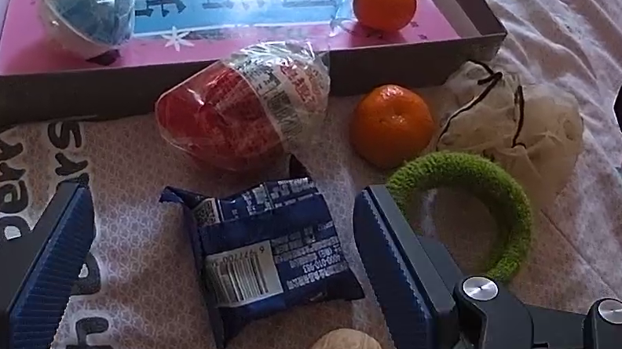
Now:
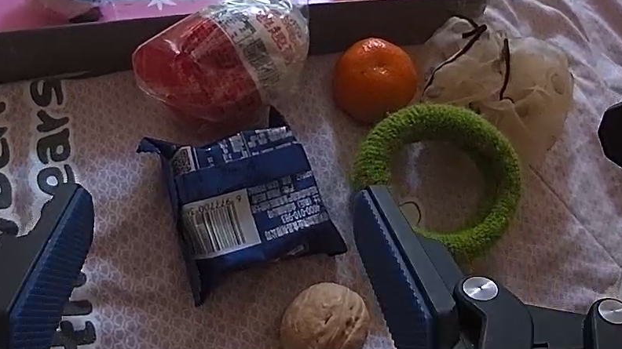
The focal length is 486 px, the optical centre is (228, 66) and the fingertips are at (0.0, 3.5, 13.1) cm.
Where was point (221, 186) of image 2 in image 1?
[244, 237]
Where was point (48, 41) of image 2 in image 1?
[66, 83]
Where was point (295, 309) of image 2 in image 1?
out of view
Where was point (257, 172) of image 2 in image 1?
[280, 223]
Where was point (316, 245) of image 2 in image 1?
[335, 292]
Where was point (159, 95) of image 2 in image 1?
[182, 144]
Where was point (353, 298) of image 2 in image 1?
[370, 343]
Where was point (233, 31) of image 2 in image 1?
[258, 84]
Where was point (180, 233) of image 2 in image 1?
[203, 282]
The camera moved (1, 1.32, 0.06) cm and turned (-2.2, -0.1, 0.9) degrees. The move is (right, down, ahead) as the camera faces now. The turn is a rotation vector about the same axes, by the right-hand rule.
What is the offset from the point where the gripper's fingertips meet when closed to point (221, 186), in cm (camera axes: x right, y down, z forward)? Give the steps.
In image 1: (244, 237)
Lens distortion: too large to triangulate
Depth ~ 17.5 cm
Right of the camera = (x - centre x) * depth / focal length = (221 - 228) * 17.5 / 486 = -0.3 cm
Down from the camera = (y - centre y) * depth / focal length = (186 - 66) * 17.5 / 486 = 4.3 cm
From the fingertips = (right, down, depth) - fingertips = (-0.3, 4.3, 17.5) - (0.0, 3.5, 13.1) = (-0.3, 0.8, 4.4) cm
Would the fingertips close on that exact spot? no
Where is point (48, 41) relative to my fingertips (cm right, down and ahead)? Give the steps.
In image 1: (66, 83)
Lens distortion: too large to triangulate
Depth ~ 21.7 cm
Right of the camera ~ -8.4 cm
Down from the camera ~ -1.2 cm
From the fingertips = (right, down, depth) - fingertips = (-8.4, -1.2, 21.7) - (0.0, 3.5, 13.1) = (-8.4, -4.7, 8.6) cm
Would the fingertips close on that exact spot? no
